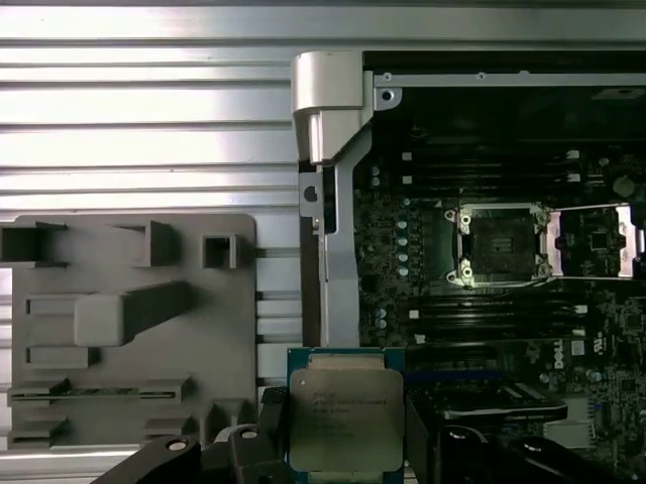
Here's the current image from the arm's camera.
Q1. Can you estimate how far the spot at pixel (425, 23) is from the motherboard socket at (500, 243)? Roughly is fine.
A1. About 22 centimetres.

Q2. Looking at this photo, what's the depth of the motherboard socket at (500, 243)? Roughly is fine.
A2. 36 centimetres, roughly.

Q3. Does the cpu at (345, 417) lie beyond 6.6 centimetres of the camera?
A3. yes

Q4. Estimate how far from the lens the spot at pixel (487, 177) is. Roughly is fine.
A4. 36 centimetres, roughly.

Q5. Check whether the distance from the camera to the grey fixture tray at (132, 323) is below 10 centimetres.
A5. no

